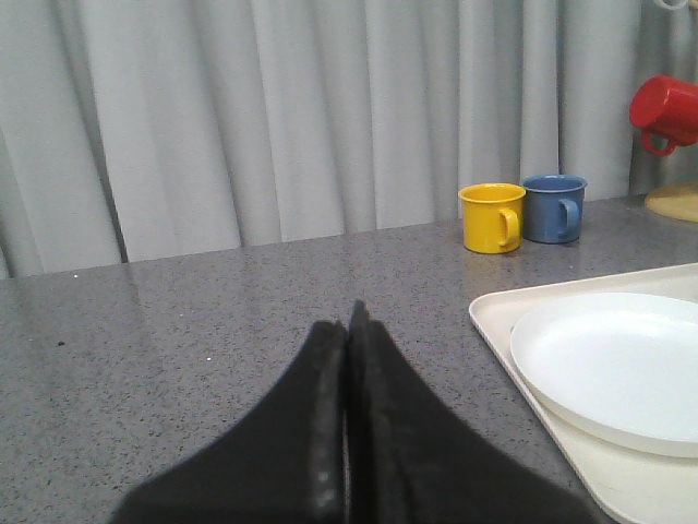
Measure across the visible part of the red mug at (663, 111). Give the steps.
True size ≈ 10.3 cm
Opposite edges: (663, 75), (663, 155)
Apparent size = 155 − 75 = 80 px
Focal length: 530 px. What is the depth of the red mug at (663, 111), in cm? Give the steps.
Depth = focal length × true size ÷ apparent size = 530 × 10.3 ÷ 80 = 68.2 cm
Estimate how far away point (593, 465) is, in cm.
32.4
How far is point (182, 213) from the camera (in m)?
0.725
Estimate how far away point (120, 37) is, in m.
0.643
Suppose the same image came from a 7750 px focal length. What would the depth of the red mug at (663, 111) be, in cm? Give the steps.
Depth = focal length × true size ÷ apparent size = 7750 × 10.3 ÷ 80 = 997.8 cm
